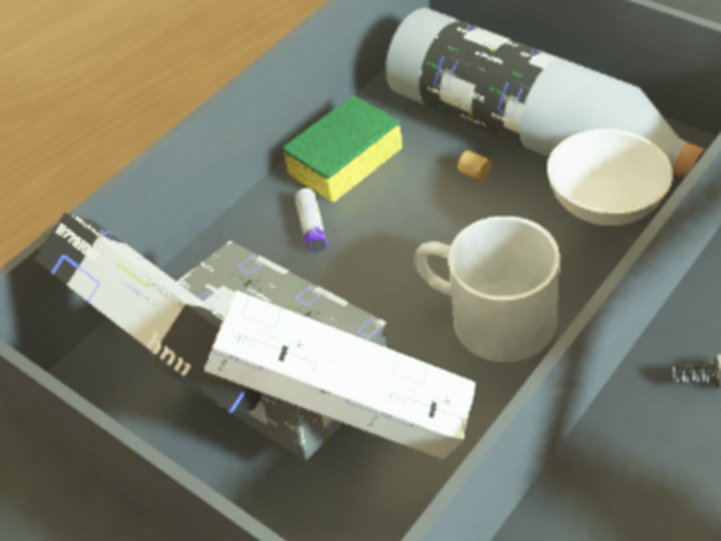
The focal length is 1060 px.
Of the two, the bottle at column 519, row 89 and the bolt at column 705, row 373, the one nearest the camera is the bolt.
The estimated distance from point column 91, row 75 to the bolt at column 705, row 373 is 182.5 cm.
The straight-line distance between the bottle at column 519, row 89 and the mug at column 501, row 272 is 17.6 cm.
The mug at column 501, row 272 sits 89.6 cm from the camera.
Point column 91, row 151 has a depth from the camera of 217.2 cm.
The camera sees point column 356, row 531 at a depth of 77.3 cm.
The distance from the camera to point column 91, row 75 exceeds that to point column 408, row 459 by 153.1 cm.
